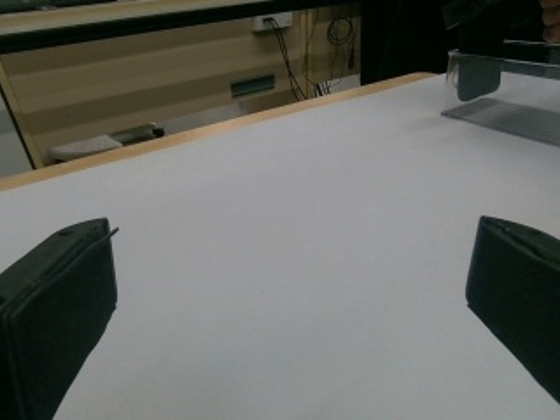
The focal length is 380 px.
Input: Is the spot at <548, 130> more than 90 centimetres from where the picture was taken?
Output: no
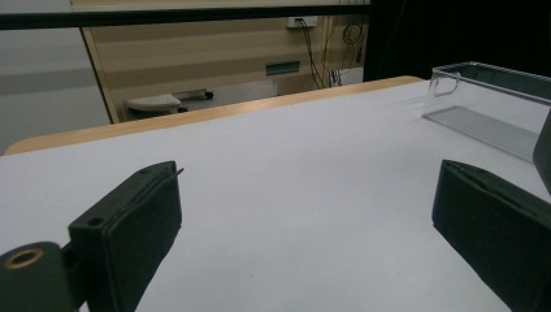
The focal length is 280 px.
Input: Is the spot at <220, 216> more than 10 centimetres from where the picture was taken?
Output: yes
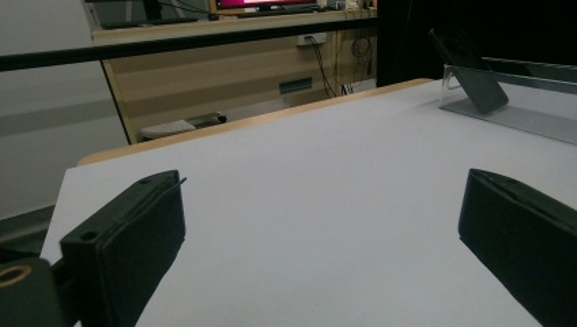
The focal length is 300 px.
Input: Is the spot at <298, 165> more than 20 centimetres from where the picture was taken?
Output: yes
